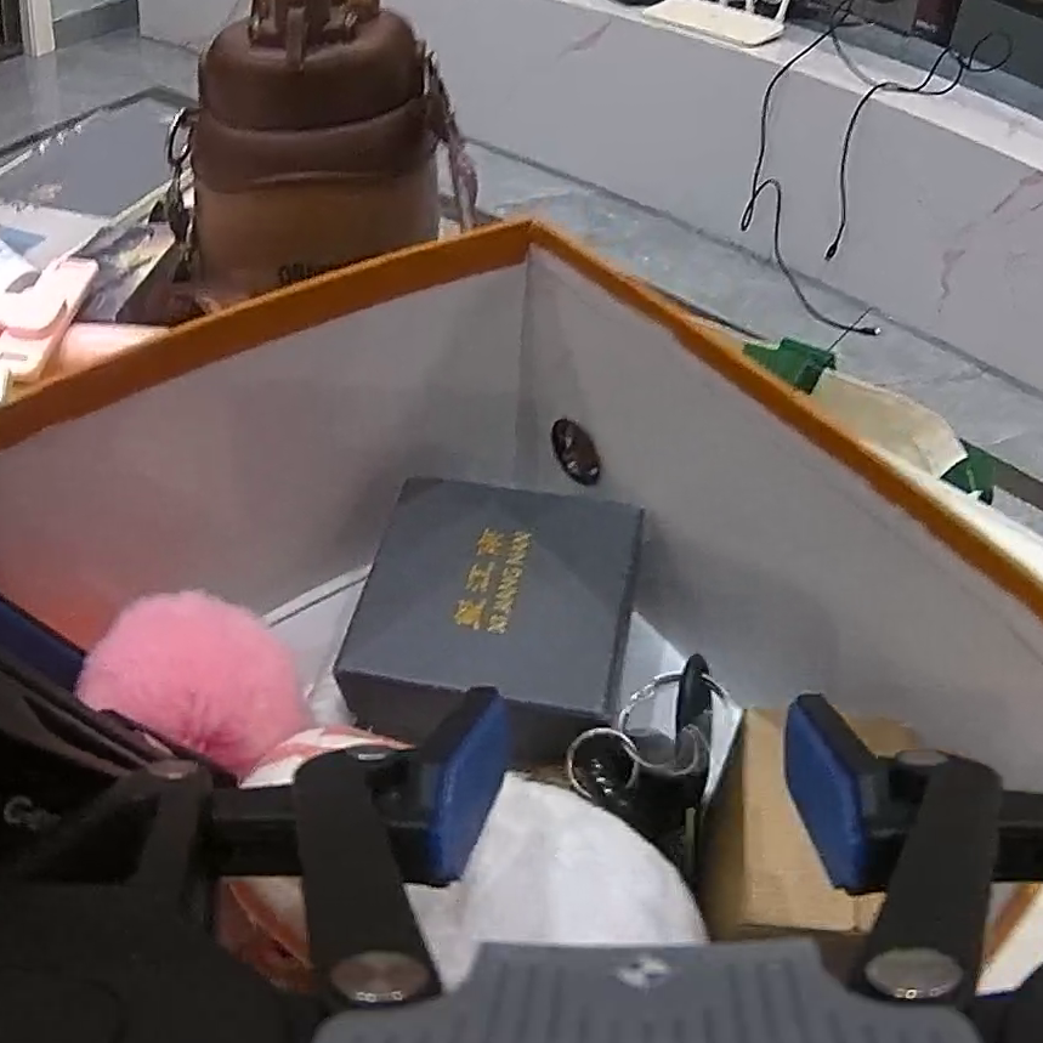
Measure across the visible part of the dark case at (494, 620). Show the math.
Physical span ≈ 7.3 cm
Endpoints: (360, 601), (625, 639)
Span in pixels = √((625 - 360)² + (639 - 601)²) = 268 px
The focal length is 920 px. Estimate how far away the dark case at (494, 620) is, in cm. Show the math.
Depth = focal length × physical span / span in pixels = 920 × 7.3 / 268 = 25.1 cm
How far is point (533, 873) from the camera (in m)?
0.16
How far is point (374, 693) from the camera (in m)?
0.23
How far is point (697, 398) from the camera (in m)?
0.24
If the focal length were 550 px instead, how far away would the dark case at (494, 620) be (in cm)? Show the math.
Depth = focal length × physical span / span in pixels = 550 × 7.3 / 268 = 15.0 cm
